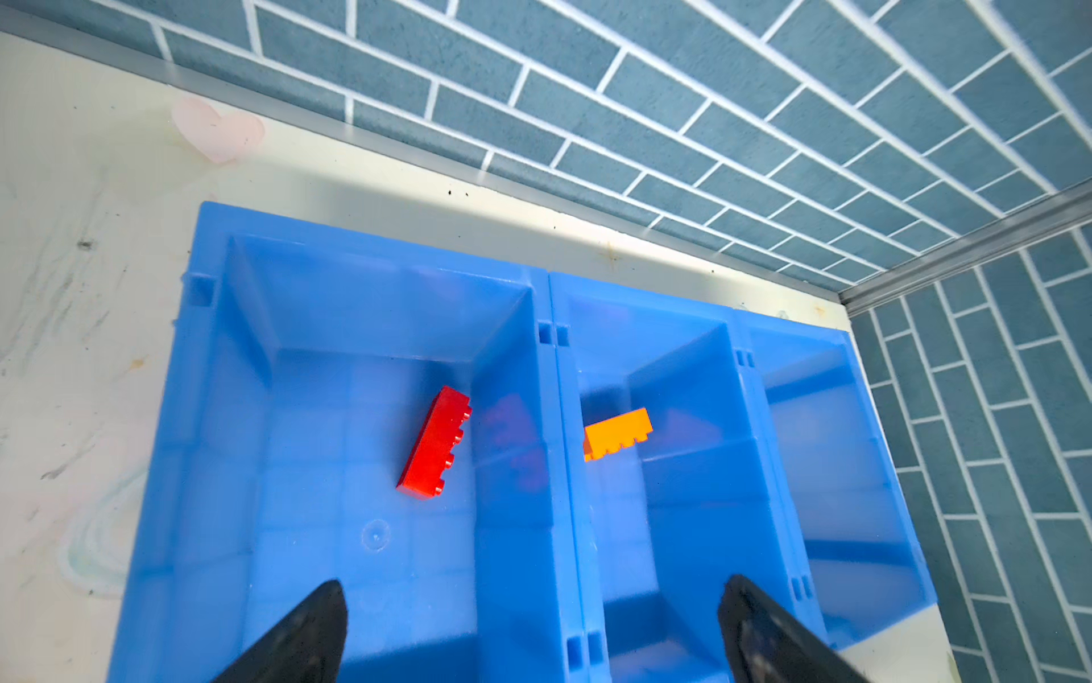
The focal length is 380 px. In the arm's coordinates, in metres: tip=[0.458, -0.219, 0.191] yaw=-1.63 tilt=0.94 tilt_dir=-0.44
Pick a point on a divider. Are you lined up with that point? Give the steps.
Divider: at (555, 473)
Spot straight below the gripper: (408, 549)
Error right in the picture ~ 0.042 m
Error up in the picture ~ 0.034 m
Picture right, in the arm's axes = (cos(yaw), sin(yaw)) = (cos(-1.63), sin(-1.63)) = (-0.059, -0.998)
Picture up, in the arm's axes = (-sin(yaw), cos(yaw)) = (0.998, -0.059)
Move = error right * picture right + error up * picture up = 0.042 * (-0.059, -0.998) + 0.034 * (0.998, -0.059) = (0.031, -0.044) m
Goal = tip + move = (0.458, -0.219) + (0.031, -0.044) = (0.489, -0.263) m
Distance to move = sqrt(0.031**2 + (-0.044)**2) = 0.054 m
Lined up (within 0.02 m)? 0.054 >= 0.02, so no
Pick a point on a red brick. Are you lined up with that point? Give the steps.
Red brick: at (435, 443)
Spot straight below the gripper: (408, 549)
Error right in the picture ~ 0.005 m
Error up in the picture ~ 0.058 m
Picture right, in the arm's axes = (cos(yaw), sin(yaw)) = (cos(-1.63), sin(-1.63)) = (-0.059, -0.998)
Picture up, in the arm's axes = (-sin(yaw), cos(yaw)) = (0.998, -0.059)
Move = error right * picture right + error up * picture up = 0.005 * (-0.059, -0.998) + 0.058 * (0.998, -0.059) = (0.058, -0.008) m
Goal = tip + move = (0.458, -0.219) + (0.058, -0.008) = (0.516, -0.227) m
Distance to move = sqrt(0.058**2 + (-0.008)**2) = 0.059 m
Lined up (within 0.02 m)? 0.059 >= 0.02, so no
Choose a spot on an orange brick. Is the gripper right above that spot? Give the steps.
Orange brick: at (617, 433)
Spot straight below the gripper: (408, 549)
Error right in the picture ~ 0.142 m
Error up in the picture ~ 0.075 m
Picture right, in the arm's axes = (cos(yaw), sin(yaw)) = (cos(-1.63), sin(-1.63)) = (-0.059, -0.998)
Picture up, in the arm's axes = (-sin(yaw), cos(yaw)) = (0.998, -0.059)
Move = error right * picture right + error up * picture up = 0.142 * (-0.059, -0.998) + 0.075 * (0.998, -0.059) = (0.066, -0.146) m
Goal = tip + move = (0.458, -0.219) + (0.066, -0.146) = (0.524, -0.365) m
Distance to move = sqrt(0.066**2 + (-0.146)**2) = 0.160 m
Lined up (within 0.02 m)? 0.160 >= 0.02, so no
